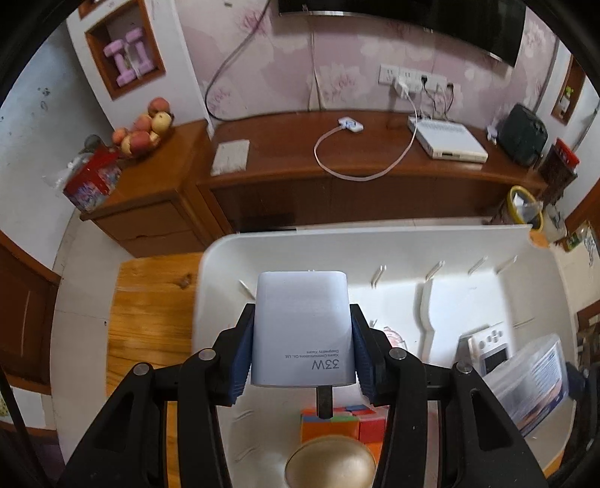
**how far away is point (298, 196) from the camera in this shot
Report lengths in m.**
Around 0.792 m.

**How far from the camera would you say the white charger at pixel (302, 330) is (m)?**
I'd say 0.094 m.

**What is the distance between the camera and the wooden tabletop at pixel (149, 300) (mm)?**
I'd say 209 mm.

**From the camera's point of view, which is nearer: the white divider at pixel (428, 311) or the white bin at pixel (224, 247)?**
Pretty sure it's the white bin.

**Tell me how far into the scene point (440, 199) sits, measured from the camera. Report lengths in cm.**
It's about 82.9 cm away.

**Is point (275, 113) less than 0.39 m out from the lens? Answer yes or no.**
no

